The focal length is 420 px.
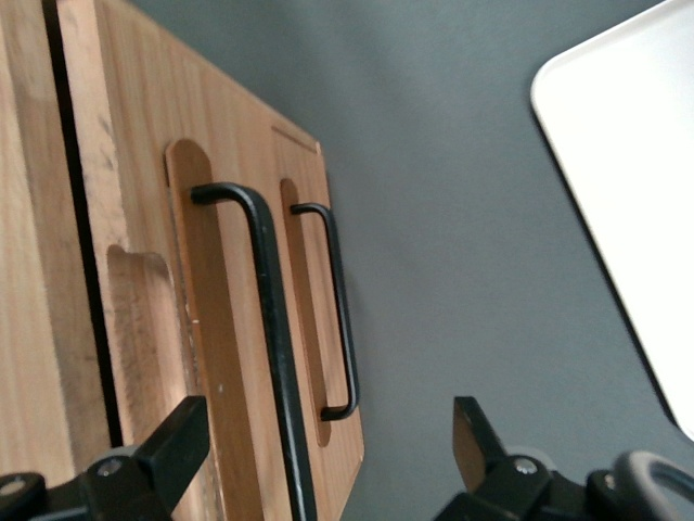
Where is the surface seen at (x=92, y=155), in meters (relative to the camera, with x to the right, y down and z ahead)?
(-0.090, -0.037, 0.144)

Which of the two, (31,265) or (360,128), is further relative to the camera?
(360,128)

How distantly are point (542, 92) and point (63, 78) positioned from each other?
38.6 centimetres

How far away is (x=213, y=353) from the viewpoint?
6.90 inches

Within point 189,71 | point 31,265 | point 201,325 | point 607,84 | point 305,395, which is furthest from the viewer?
point 607,84

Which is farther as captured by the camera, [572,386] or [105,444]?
[572,386]

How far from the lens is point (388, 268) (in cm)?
43.8

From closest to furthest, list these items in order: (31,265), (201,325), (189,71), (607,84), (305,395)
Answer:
1. (31,265)
2. (201,325)
3. (189,71)
4. (305,395)
5. (607,84)

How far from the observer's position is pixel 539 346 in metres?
0.41

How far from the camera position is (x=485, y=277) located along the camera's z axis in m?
0.41

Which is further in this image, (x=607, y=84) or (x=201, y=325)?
(x=607, y=84)

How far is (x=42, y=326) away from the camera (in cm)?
13.2

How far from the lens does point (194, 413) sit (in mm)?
132

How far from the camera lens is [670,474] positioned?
0.11 m

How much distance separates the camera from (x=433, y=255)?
42.6 centimetres

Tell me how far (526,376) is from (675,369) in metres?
0.13

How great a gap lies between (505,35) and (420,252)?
0.736 feet

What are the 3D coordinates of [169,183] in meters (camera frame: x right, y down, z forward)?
(-0.073, -0.031, 0.168)

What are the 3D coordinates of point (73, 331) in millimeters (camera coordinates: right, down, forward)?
(-94, 24, 139)

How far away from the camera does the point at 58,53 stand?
5.69 inches

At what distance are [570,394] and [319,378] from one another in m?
0.25

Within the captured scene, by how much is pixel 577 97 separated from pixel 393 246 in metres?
0.22

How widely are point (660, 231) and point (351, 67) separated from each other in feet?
1.10
